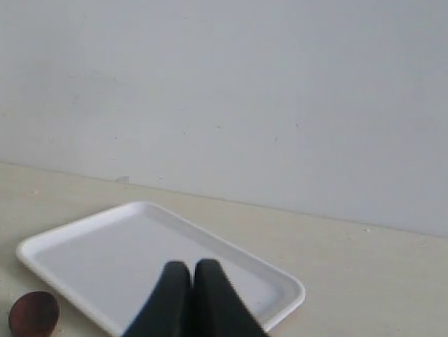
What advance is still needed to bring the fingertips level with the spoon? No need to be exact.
259 millimetres.

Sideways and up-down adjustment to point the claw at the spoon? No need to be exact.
Left: 135 millimetres; down: 201 millimetres.

